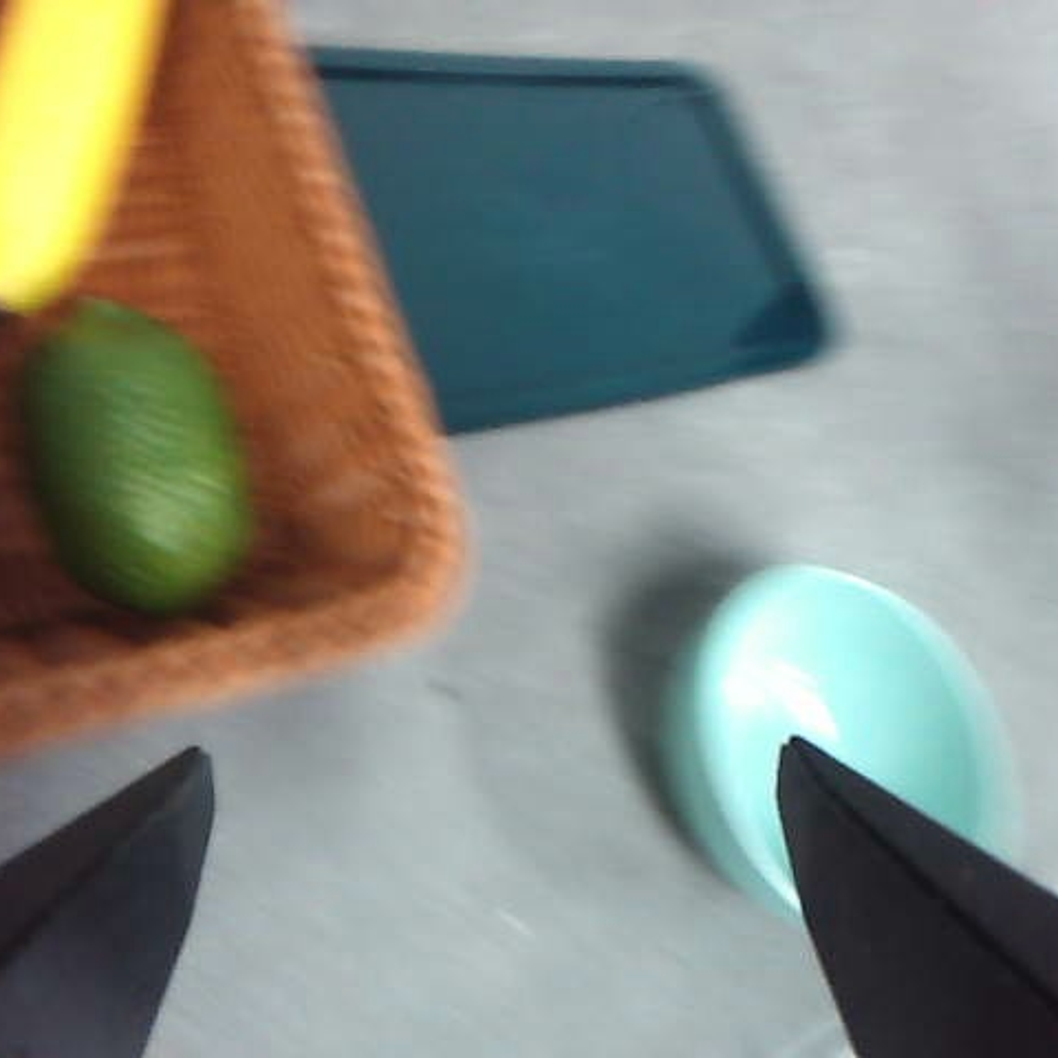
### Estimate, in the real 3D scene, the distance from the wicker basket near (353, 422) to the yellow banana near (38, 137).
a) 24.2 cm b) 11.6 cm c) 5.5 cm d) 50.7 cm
b

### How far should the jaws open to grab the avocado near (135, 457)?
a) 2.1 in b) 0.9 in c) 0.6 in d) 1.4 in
a

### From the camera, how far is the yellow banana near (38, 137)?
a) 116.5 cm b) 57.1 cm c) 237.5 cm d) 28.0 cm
d

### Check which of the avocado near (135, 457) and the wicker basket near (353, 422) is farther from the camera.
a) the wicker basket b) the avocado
a

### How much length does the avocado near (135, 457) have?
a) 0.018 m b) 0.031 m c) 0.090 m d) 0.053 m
c

